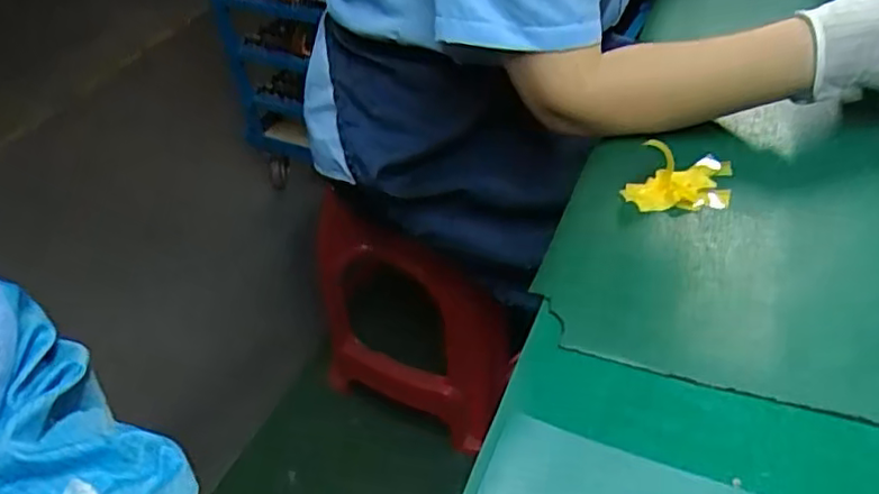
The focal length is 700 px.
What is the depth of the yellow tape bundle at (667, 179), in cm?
54.3
